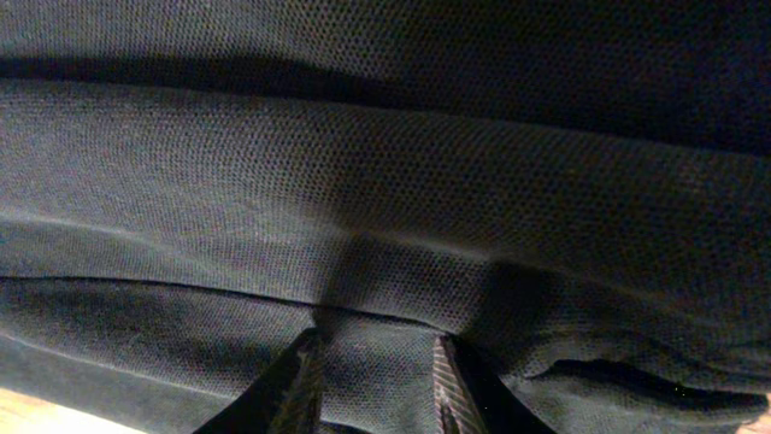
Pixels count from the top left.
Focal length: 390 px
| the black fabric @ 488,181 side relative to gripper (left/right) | right |
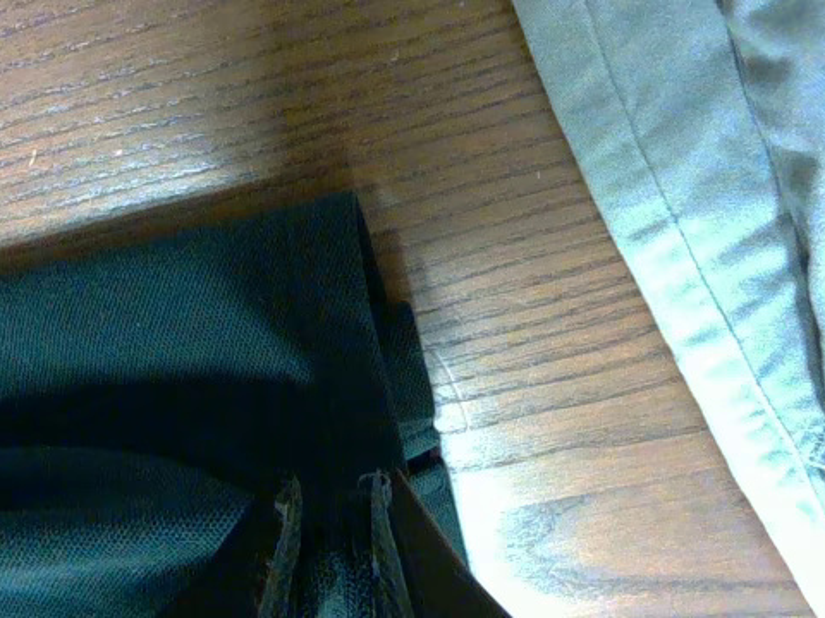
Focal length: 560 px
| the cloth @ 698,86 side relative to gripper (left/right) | right |
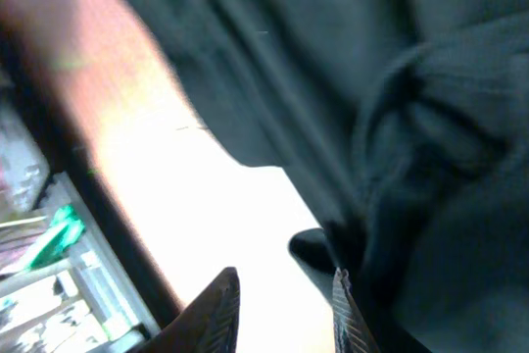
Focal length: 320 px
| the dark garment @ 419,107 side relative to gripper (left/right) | right |
